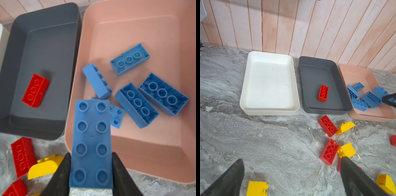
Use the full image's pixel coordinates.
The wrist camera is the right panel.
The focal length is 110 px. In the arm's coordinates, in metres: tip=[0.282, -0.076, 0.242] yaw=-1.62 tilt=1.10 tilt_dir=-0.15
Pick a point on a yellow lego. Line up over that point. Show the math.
Yellow lego: at (256, 188)
Where the gripper would land: (274, 179)
Error right in the image ≈ -0.039 m
Error up in the image ≈ -0.016 m
Image right, in the arm's axes = (cos(yaw), sin(yaw)) = (cos(-1.62), sin(-1.62)) = (-0.049, -0.999)
Image up, in the arm's axes = (-sin(yaw), cos(yaw)) = (0.999, -0.049)
Move = error right · image right + error up · image up = -0.039 · (-0.049, -0.999) + (-0.016) · (0.999, -0.049) = (-0.014, 0.040) m
New position = tip + move = (0.282, -0.076) + (-0.014, 0.040) = (0.268, -0.036) m
Distance to move = √((-0.014)² + 0.040²) = 0.042 m
Lined up to begin with (within 0.02 m)? 0.042 ≥ 0.02, so no
